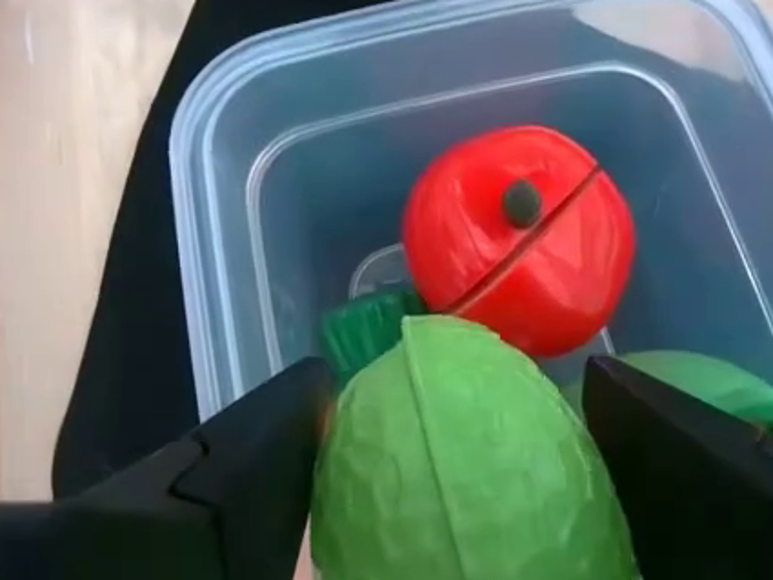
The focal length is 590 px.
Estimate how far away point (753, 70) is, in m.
0.122
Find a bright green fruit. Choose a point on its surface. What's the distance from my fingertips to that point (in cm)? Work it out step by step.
Where the fingertips would meet: at (466, 379), depth ≈ 10.9 cm
Bright green fruit: at (468, 511), depth ≈ 7.1 cm
Ahead = object depth − fingertip depth = 7.1 − 10.9 = -3.8 cm
Right of the fingertips ≈ -0.3 cm
Down from the fingertips ≈ 1.0 cm
Distance = √(ahead² + right² + down²) = √((-3.8)² + (-0.3)² + 1.0²) = 3.9 cm
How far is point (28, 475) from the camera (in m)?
0.178
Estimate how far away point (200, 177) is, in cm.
11.0
